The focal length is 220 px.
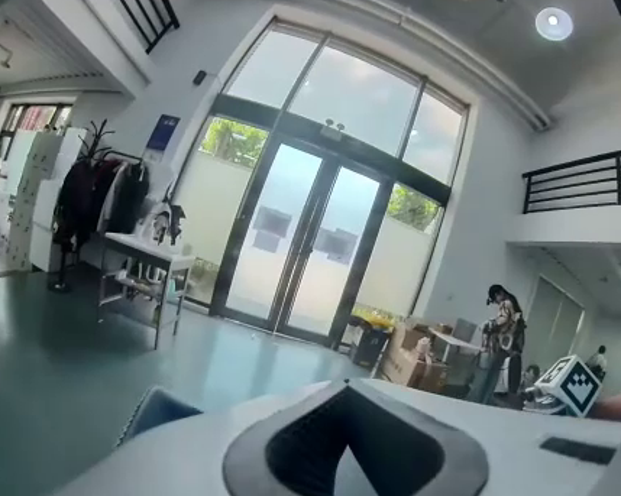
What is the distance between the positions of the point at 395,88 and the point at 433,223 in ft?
7.452

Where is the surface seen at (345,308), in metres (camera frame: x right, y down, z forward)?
(0.453, 0.812, 2.809)

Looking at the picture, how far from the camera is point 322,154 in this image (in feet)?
9.357

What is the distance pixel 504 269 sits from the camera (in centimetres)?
269.6

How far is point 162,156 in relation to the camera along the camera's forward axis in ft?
7.857

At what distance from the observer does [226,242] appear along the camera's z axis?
2.766 m

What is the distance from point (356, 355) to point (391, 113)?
11.582 ft

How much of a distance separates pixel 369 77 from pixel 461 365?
457.7 cm

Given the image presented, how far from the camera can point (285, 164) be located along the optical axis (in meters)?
2.833

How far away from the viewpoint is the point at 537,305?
9.173 feet

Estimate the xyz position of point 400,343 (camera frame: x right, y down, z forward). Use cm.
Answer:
(102.3, 110.7, 223.4)

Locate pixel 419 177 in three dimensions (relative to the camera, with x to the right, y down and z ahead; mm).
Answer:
(1549, -1076, 2906)

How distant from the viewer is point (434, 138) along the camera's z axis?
3006 millimetres

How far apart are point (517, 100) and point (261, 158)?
13.832 feet

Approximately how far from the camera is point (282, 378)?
183.0cm

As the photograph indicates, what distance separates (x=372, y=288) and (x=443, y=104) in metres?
3.387

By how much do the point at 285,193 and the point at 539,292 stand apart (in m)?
4.924

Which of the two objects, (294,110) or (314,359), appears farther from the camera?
(294,110)

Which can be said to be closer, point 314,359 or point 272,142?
point 314,359

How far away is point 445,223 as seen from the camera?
2.832 m

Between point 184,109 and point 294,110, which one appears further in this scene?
point 294,110
